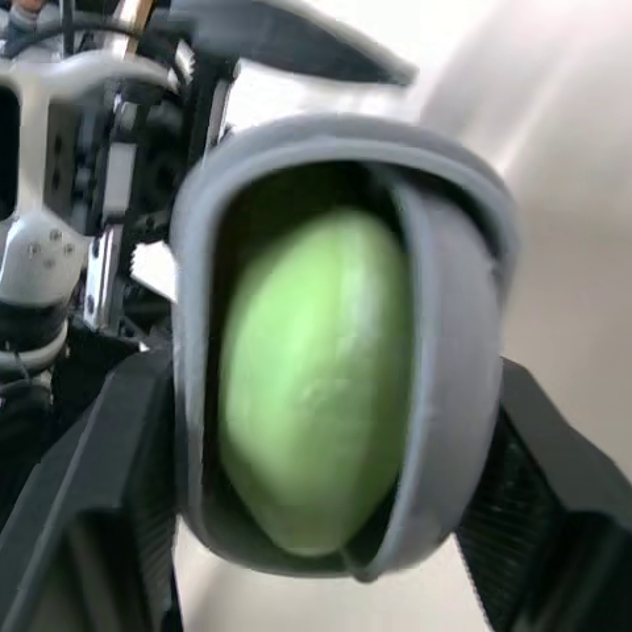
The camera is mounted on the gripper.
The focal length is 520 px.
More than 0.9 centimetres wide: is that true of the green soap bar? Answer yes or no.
Yes.
